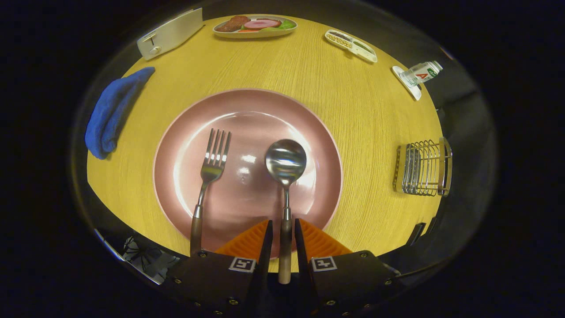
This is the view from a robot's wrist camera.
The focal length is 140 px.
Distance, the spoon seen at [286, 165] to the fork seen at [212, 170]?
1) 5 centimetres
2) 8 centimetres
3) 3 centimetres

2

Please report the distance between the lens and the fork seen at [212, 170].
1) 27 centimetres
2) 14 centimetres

2

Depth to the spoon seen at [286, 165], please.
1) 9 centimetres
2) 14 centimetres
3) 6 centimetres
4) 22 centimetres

2

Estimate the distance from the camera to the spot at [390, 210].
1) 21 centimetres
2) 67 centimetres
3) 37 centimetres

1

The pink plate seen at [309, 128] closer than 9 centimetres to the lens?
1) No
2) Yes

1

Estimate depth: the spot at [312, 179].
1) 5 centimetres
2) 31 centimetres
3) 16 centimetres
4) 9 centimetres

3

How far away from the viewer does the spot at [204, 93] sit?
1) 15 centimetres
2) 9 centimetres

1

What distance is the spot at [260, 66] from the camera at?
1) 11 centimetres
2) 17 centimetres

2

